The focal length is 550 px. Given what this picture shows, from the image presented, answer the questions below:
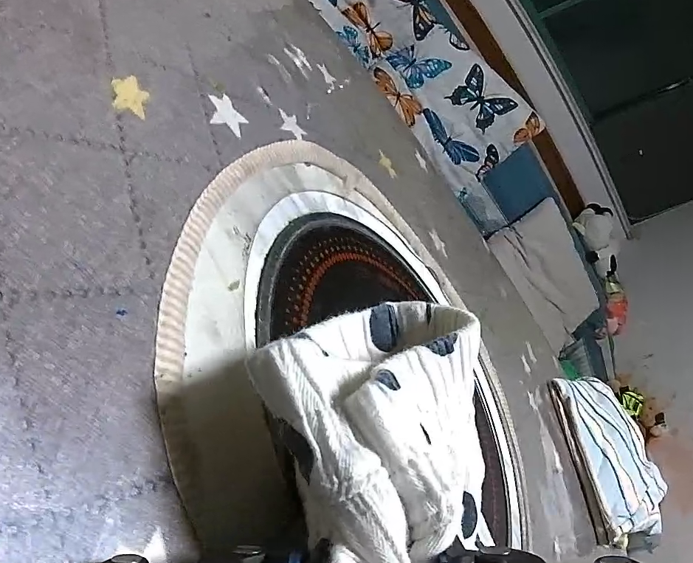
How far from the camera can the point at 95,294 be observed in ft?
0.471

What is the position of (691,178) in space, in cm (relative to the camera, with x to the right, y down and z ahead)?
(204.1, -72.5, 282.6)

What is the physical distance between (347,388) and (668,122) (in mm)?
3256

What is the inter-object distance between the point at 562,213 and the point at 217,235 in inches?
86.19

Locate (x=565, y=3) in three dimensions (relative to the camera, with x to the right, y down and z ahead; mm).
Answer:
(1057, -1467, 2387)

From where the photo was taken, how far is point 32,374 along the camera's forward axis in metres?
0.116

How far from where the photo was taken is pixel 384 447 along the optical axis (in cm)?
12.6

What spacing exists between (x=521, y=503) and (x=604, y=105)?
288.7 cm

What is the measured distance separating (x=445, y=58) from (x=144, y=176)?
1.790 meters

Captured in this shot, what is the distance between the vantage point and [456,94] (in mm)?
1823

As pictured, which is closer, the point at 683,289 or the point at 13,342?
the point at 13,342

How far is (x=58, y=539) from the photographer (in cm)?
10.1

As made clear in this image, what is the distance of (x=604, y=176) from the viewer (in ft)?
9.041

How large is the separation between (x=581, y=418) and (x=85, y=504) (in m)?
0.594

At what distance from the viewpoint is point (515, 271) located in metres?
2.128

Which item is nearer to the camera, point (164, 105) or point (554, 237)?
point (164, 105)

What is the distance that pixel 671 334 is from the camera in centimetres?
236.5

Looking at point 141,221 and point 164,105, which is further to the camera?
point 164,105

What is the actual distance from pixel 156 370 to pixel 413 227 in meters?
0.284

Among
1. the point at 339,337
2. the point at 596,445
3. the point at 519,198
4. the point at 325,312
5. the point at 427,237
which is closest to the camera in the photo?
the point at 339,337

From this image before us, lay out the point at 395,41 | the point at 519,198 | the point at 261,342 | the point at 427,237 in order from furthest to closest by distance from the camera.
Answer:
the point at 519,198
the point at 395,41
the point at 427,237
the point at 261,342

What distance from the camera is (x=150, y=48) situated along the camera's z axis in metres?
0.221

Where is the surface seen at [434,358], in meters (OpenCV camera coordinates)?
(0.026, 0.023, 0.161)
